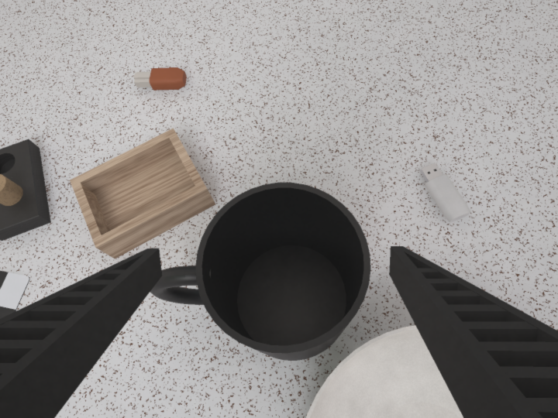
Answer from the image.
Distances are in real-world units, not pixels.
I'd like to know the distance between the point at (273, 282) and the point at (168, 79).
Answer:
199mm.
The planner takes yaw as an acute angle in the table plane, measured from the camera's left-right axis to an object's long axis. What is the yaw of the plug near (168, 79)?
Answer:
1°.
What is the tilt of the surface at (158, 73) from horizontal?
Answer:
0°.
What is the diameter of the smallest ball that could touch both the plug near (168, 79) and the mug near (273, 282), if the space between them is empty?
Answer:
169mm.
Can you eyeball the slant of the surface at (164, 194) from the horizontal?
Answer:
0°.
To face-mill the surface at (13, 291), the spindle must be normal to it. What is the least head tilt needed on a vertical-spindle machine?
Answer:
0°.
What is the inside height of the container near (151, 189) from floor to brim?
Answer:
22mm.
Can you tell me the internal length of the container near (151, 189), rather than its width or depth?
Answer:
72mm.
